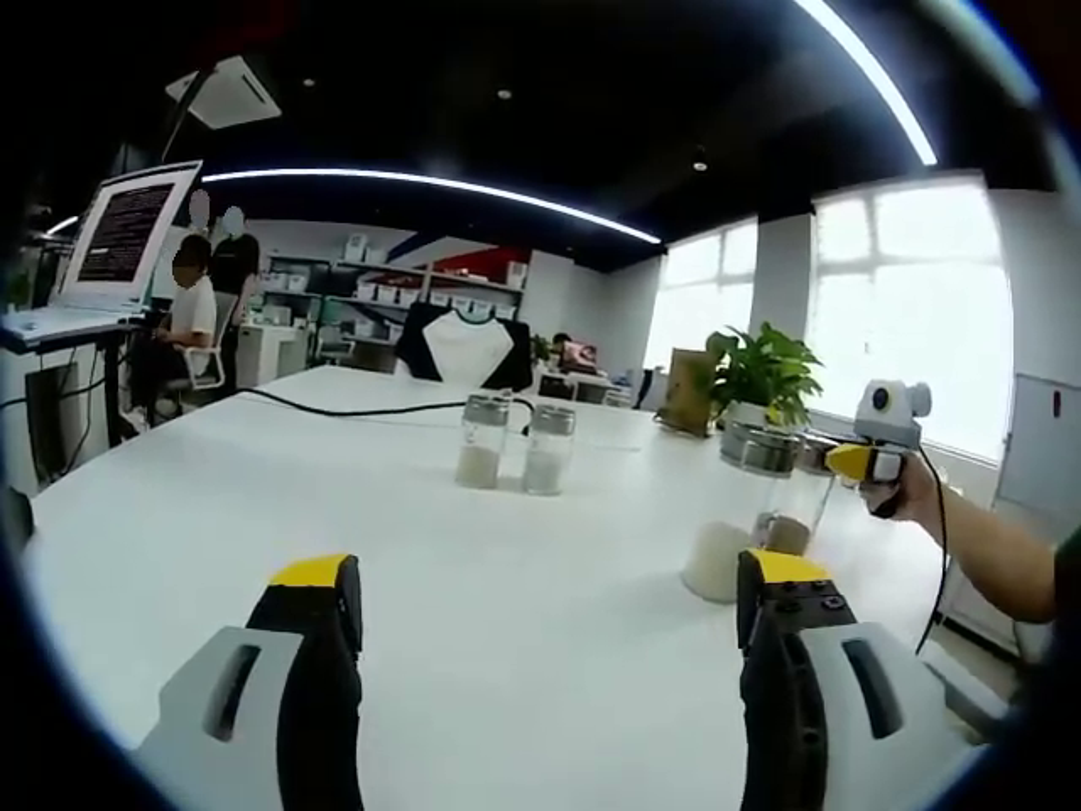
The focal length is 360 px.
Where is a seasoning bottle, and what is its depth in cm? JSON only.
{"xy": [553, 421], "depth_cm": 35.5}
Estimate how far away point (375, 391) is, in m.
0.737
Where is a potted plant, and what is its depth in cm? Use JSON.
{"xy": [764, 379], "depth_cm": 82.8}
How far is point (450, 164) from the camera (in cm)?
304.2
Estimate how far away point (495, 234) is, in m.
4.831
